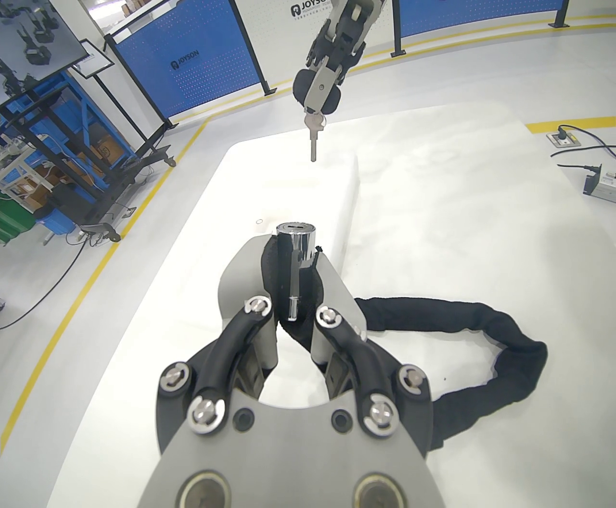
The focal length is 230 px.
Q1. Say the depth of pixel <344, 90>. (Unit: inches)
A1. 80.8

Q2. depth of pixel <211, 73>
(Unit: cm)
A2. 247.9

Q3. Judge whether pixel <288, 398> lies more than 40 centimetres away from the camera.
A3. No.

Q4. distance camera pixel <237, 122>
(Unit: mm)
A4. 2401

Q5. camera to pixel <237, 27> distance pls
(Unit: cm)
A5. 210.8

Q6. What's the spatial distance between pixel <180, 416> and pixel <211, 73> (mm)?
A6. 3335

